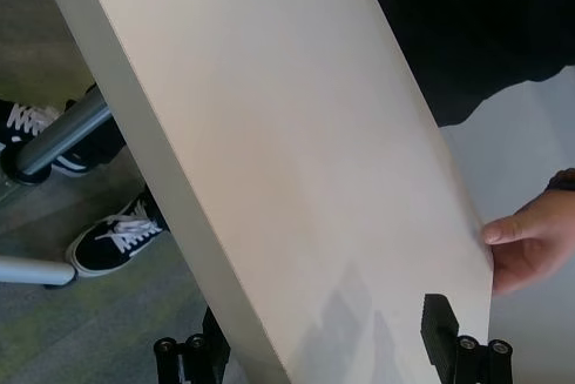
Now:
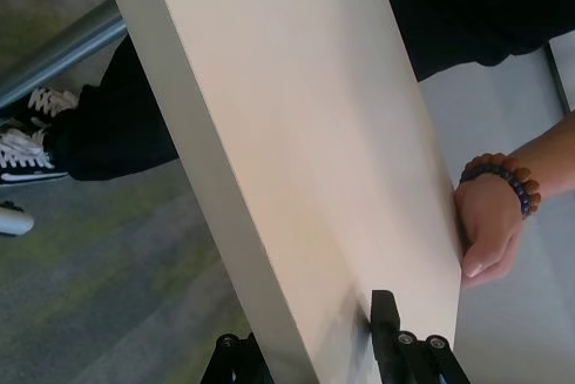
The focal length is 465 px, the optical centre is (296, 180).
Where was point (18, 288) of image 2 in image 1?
[112, 313]
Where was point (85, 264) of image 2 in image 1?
[165, 288]
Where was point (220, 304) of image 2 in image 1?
hidden
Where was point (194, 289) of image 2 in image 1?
hidden
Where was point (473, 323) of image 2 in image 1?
[535, 318]
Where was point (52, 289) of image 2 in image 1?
[140, 312]
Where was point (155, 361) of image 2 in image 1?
[234, 374]
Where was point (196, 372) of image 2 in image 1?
out of view
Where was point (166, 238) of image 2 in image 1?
hidden
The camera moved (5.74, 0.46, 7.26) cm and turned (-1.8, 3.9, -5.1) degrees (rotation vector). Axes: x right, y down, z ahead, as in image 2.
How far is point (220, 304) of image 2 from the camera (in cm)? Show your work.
In image 1: hidden, so can't triangulate
Depth: about 137.0 cm
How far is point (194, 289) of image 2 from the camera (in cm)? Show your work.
In image 1: hidden, so can't triangulate
Depth: about 129.8 cm
